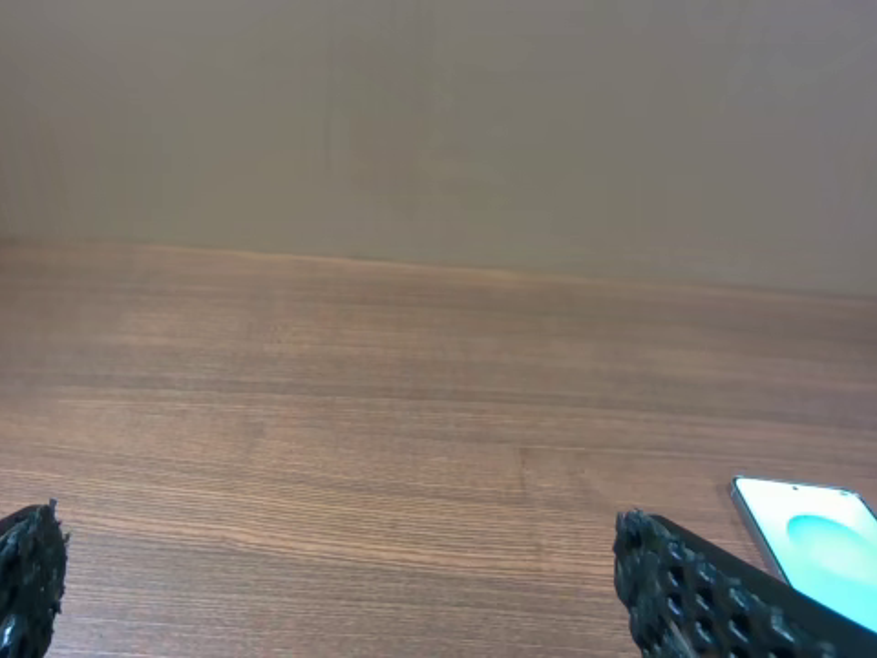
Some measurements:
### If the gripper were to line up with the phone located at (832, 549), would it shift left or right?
Confirmed: right.

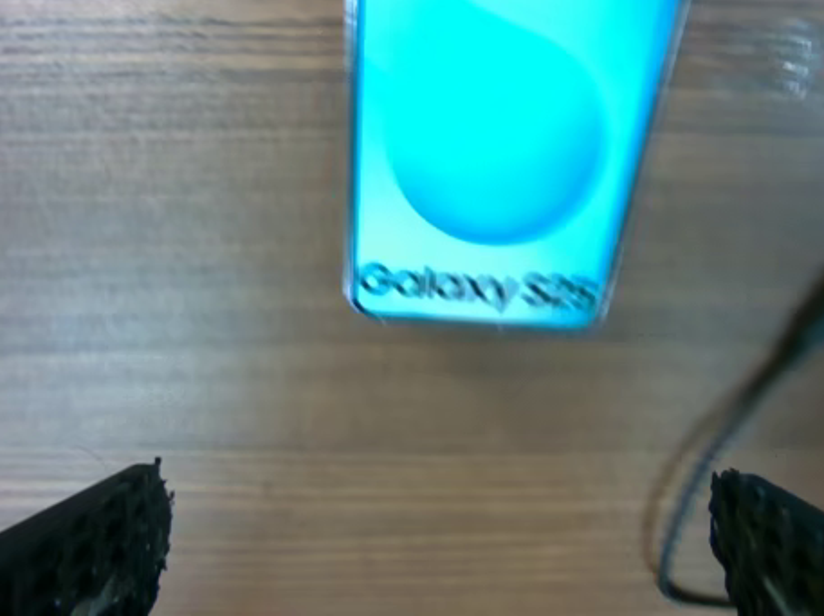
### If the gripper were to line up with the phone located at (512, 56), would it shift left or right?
Confirmed: right.

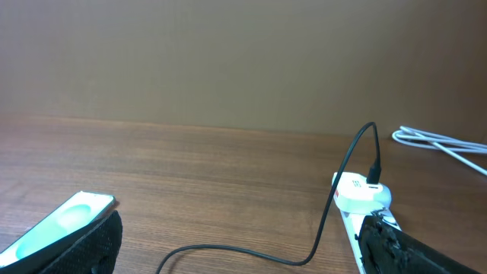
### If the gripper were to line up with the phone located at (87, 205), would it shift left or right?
Confirmed: left.

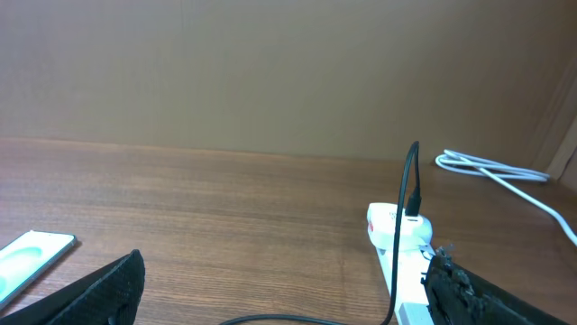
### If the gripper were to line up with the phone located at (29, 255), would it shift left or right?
Confirmed: left.

